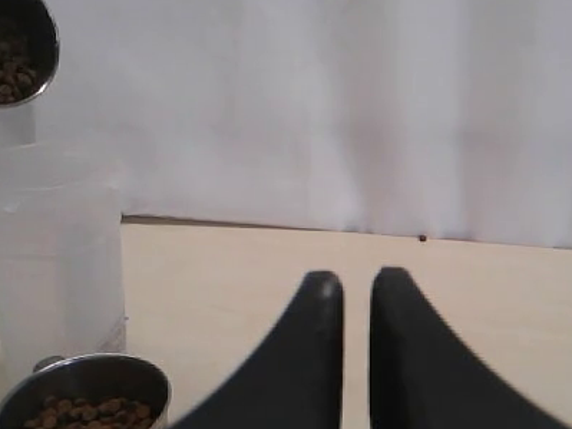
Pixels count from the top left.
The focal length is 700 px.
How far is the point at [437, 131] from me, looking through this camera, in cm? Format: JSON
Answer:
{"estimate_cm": 67}
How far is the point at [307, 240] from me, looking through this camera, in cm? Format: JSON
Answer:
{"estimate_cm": 73}
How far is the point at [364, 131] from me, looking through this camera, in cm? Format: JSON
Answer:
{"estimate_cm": 69}
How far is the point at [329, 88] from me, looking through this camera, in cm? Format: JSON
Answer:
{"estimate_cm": 68}
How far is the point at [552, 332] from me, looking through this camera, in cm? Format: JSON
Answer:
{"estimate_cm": 56}
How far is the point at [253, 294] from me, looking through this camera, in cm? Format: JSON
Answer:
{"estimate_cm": 63}
